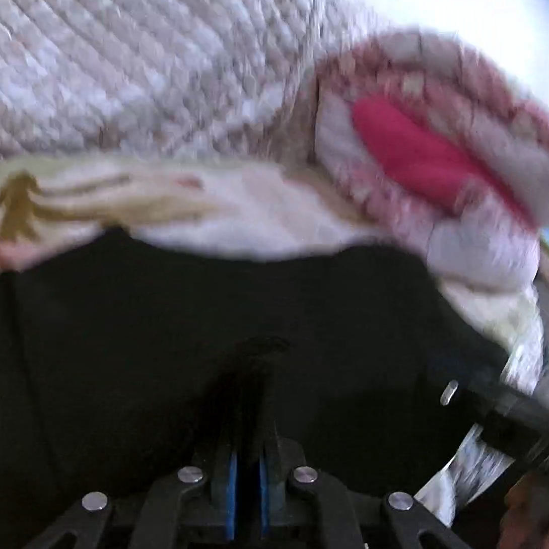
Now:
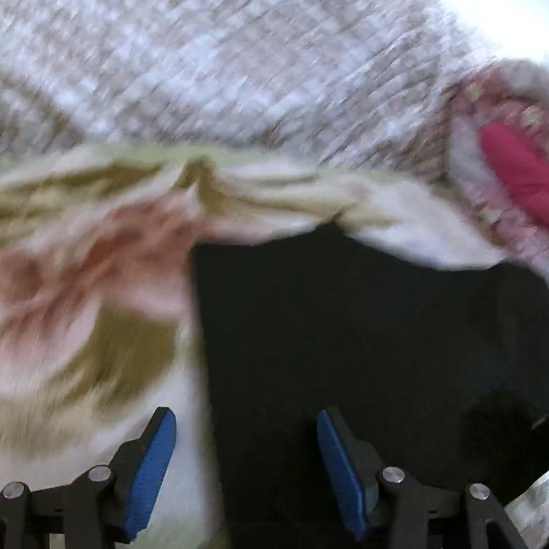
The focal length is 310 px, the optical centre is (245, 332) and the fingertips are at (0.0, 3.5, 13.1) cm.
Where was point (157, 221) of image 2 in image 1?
out of view
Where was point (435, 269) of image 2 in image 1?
[255, 261]
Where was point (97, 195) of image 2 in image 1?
out of view
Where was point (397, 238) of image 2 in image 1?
[212, 230]
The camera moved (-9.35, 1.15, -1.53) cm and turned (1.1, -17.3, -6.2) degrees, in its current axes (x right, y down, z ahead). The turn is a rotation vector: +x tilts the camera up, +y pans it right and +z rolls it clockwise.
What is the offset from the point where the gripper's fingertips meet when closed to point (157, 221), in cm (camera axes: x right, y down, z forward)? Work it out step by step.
Same point in image 1: out of view, so can't triangulate
Depth ≈ 22.2 cm
Right of the camera ≈ -6.7 cm
Down from the camera ≈ -8.5 cm
Offset = (right, down, depth) − fingertips = (-6.7, -8.5, 22.2) − (0.0, 3.5, 13.1) = (-6.7, -12.0, 9.1) cm
Would the fingertips close on that exact spot? no
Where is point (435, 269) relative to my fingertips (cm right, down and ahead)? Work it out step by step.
Same point in image 1: (255, 261)
Lens distortion: too large to triangulate
Depth ≈ 22.0 cm
Right of the camera ≈ 15.9 cm
Down from the camera ≈ -5.3 cm
Offset = (right, down, depth) − fingertips = (15.9, -5.3, 22.0) − (0.0, 3.5, 13.1) = (15.9, -8.8, 8.9) cm
Would the fingertips close on that exact spot? no
